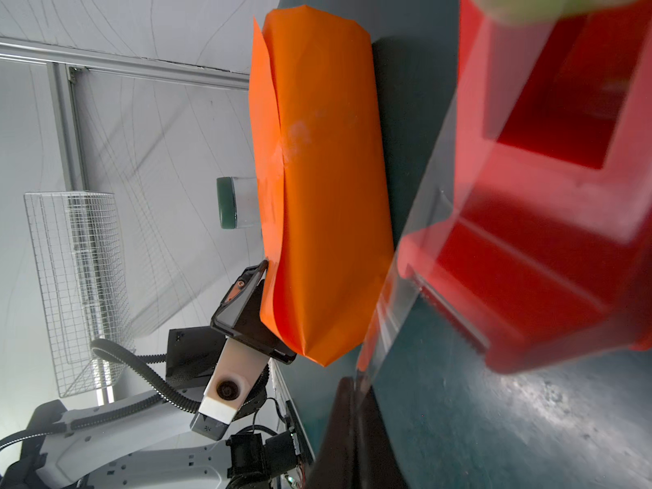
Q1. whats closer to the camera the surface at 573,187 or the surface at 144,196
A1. surface at 573,187

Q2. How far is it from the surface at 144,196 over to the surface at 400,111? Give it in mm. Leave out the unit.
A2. 732

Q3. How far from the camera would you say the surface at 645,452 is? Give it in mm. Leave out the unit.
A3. 86

